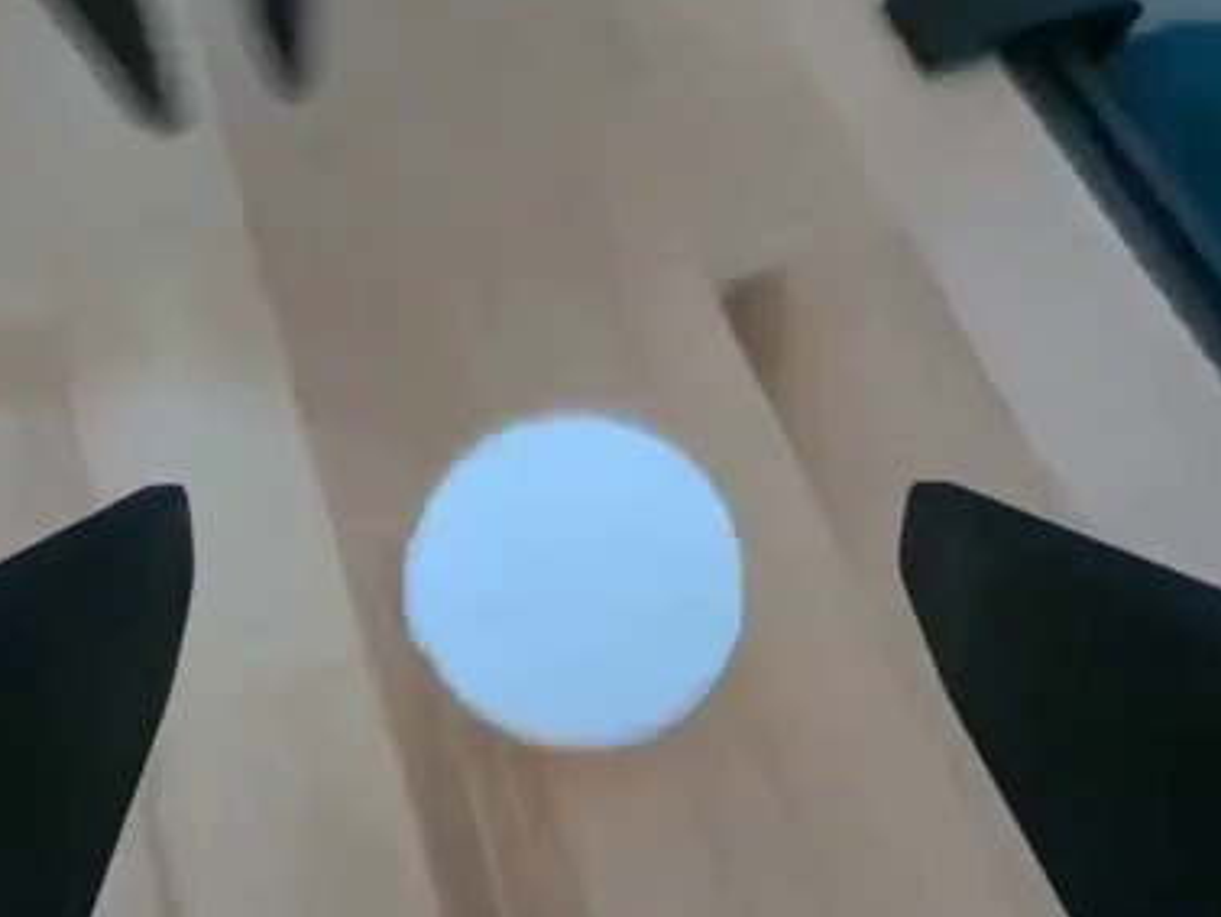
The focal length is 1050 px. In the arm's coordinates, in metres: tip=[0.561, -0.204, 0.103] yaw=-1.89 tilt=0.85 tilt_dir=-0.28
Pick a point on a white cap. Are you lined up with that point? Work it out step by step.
White cap: pixel (571, 581)
Spot straight below the gripper: (549, 612)
Offset right in the image: about 0.003 m
Offset up in the image: about 0.004 m
Image right, in the arm's axes = (cos(yaw), sin(yaw)) = (cos(-1.89), sin(-1.89)) = (-0.314, -0.949)
Image up, in the arm's axes = (-sin(yaw), cos(yaw)) = (0.949, -0.314)
Move = offset right * image right + offset up * image up = 0.003 * (-0.314, -0.949) + 0.004 * (0.949, -0.314) = (0.003, -0.004) m
Goal = tip + move = (0.561, -0.204) + (0.003, -0.004) = (0.564, -0.208) m
Length of the move = sqrt(0.003^2 + (-0.004)^2) = 0.005 m
Lined up (within 0.02 m)? 0.005 < 0.02, so yes
